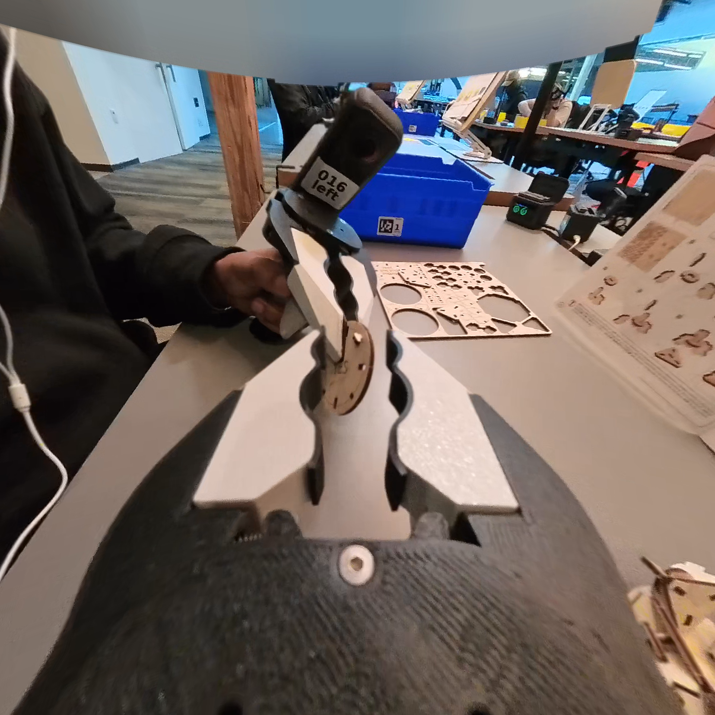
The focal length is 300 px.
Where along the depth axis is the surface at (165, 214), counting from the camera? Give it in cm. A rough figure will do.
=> 248cm
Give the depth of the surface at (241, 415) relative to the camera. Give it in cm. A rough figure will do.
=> 8cm
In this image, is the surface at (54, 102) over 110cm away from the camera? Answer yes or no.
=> yes
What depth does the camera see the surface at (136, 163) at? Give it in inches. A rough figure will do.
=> 141in
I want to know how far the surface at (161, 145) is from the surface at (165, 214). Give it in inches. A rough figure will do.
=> 89in
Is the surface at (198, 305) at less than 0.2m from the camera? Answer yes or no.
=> no
